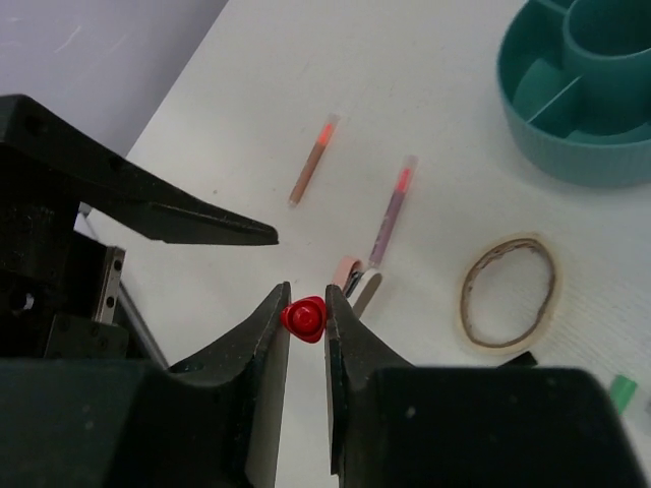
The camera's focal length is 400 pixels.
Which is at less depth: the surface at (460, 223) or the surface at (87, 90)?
It's the surface at (460, 223).

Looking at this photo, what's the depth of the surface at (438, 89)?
Depth: 16.5 inches.

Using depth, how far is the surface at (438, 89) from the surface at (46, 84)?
It's about 23.4 inches.

